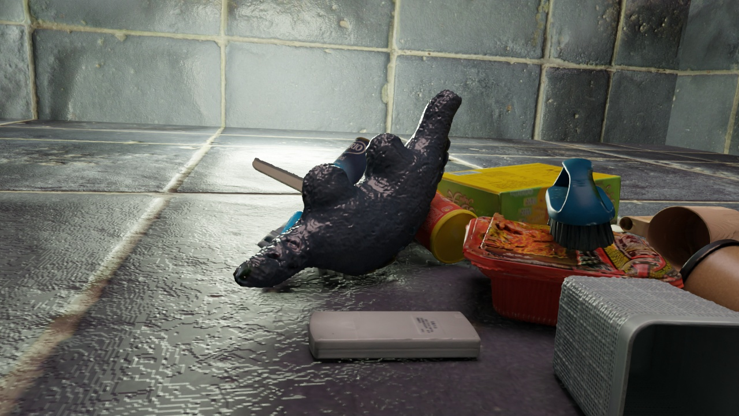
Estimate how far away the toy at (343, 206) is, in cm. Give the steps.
Edges: (233, 276), (450, 146)
True size ≈ 28.3 cm
Size in the image = √((450 − 233)² + (276 − 146)²) = 253 px
Focal length ≈ 530 px
Distance from the camera = focal length × true size / size in the image = 530 × 28.3 / 253 = 59.3 cm
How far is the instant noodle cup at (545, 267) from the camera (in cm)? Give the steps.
Edges: (462, 253), (683, 286)
True size ≈ 22.1 cm
Size in the image = √((683 − 462)² + (286 − 253)²) = 223 px
Distance from the camera = focal length × true size / size in the image = 530 × 22.1 / 223 = 52.5 cm
